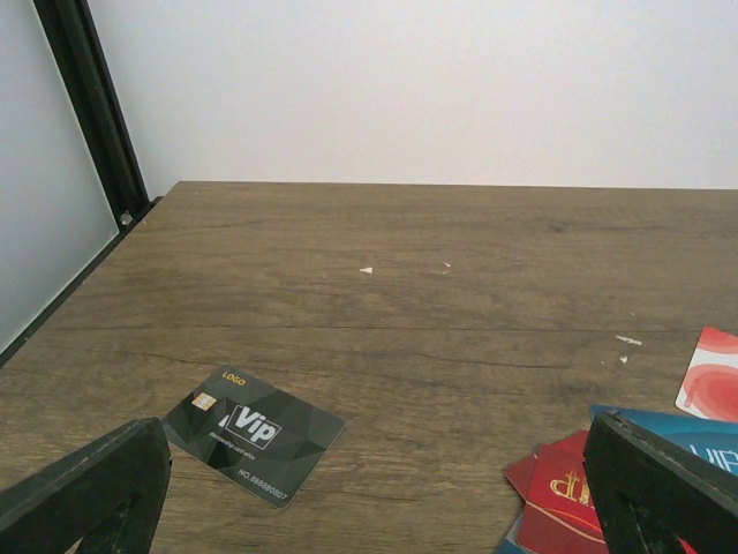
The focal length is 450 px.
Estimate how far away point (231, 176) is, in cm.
48.4
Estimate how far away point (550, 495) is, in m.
0.200
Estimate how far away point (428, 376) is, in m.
0.260
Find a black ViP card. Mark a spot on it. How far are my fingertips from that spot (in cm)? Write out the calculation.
Where the fingertips would meet: pixel (376, 445), depth ~ 9.5 cm
Black ViP card: pixel (242, 426), depth ~ 23.2 cm
Forward = object depth - fingertip depth = 23.2 - 9.5 = 13.7 cm
Right of the fingertips ~ -6.8 cm
Down from the fingertips ~ 4.0 cm
Distance = sqrt(forward**2 + right**2 + down**2) = sqrt(13.7**2 + (-6.8)**2 + 4.0**2) = 15.8 cm
